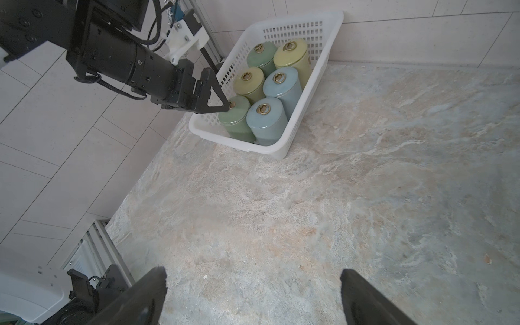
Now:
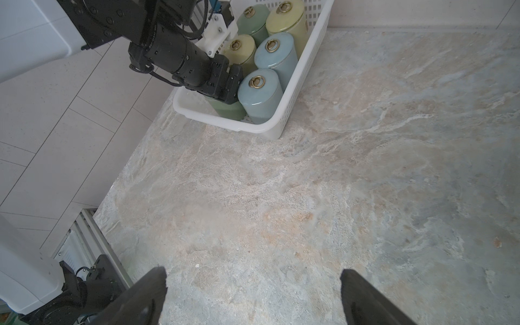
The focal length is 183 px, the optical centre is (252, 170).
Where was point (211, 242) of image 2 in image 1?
[219, 255]
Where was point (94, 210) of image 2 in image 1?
[106, 221]
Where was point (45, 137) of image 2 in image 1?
[70, 152]
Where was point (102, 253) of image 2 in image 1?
[113, 263]
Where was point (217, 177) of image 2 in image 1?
[226, 193]
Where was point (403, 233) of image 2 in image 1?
[401, 249]
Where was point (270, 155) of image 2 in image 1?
[276, 173]
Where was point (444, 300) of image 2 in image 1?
[440, 313]
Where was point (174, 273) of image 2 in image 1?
[182, 284]
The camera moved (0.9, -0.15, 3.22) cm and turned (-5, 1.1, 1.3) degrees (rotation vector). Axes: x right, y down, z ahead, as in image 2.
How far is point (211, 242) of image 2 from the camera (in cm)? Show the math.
Match in image 1: (219, 255)
Lens distortion: small, but non-square pixels can throw off triangulation
Estimated depth ≈ 38.2 cm
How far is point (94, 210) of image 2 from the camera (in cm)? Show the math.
Match in image 1: (106, 221)
Lens distortion: small
Corrected for the turn = (106, 221) rotated by (5, -1.1, -1.3) degrees = (104, 208)
Disparity in x = 104 − 94 = 10 px
Pixels from centre = 104 − 252 = -148 px
Depth = (focal length × move right − pixels from centre × move ahead) / disparity = (183 × 0.9 − (-148) × 3.22) / 10 = (164.7 − (-476.56)) / 10 = 641.26 / 10 = 64.1 cm
